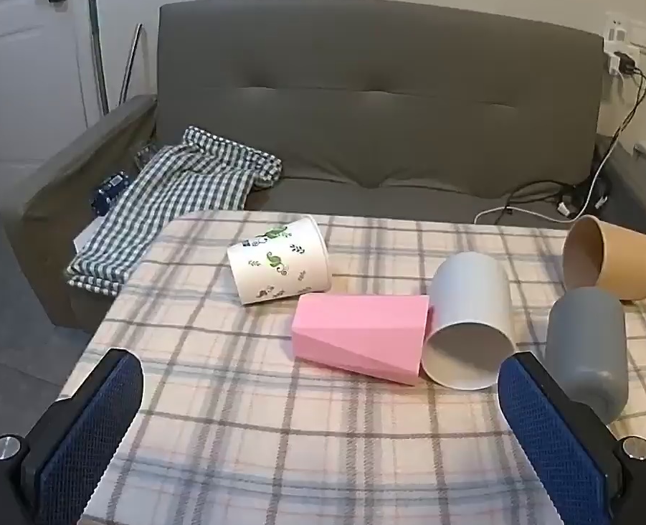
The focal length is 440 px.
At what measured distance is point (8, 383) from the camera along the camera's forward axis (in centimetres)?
86.6

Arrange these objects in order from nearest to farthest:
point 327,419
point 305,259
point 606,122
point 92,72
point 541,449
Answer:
point 541,449, point 327,419, point 305,259, point 606,122, point 92,72

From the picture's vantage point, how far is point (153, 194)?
88.4 centimetres

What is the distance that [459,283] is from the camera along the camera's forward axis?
333mm

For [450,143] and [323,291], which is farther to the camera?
[450,143]

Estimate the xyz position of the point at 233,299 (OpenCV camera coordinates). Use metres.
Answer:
(-0.083, 0.035, 0.406)

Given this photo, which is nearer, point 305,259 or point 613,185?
point 305,259

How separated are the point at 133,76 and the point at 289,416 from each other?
1217 mm

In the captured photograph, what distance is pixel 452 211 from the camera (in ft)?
3.21

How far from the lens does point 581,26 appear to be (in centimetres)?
90.9

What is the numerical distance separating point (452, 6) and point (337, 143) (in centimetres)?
47.2

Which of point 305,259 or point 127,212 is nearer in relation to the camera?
point 305,259

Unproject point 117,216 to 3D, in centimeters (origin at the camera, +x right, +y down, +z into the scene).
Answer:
(-41.6, -8.8, 82.2)

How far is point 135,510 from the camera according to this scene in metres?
0.23

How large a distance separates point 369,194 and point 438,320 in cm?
75.5

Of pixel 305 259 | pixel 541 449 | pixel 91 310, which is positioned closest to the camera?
pixel 541 449

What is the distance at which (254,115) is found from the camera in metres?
1.05

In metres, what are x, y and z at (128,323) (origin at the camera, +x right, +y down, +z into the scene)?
(-0.174, 0.057, 0.368)

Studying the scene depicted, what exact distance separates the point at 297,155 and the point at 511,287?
2.478 ft

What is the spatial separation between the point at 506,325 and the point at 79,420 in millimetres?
285

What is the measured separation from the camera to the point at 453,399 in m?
0.32

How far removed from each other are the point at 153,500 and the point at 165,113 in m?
1.05

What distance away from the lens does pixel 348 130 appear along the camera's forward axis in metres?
1.04
